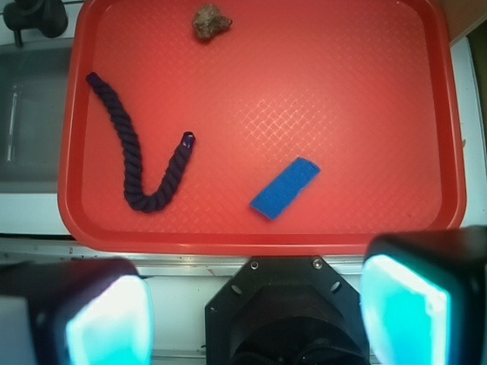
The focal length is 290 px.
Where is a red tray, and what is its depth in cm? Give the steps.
Position in the image: (360, 0)
Edges: (65, 114), (457, 114)
Apparent size = 457 - 65 = 392 px
Real size: about 39.9 cm
Distance from the camera = focal length * real size / apparent size = 290 * 39.9 / 392 = 29.5 cm
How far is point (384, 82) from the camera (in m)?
0.299
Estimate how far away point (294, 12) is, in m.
0.307
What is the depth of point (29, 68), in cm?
30.5
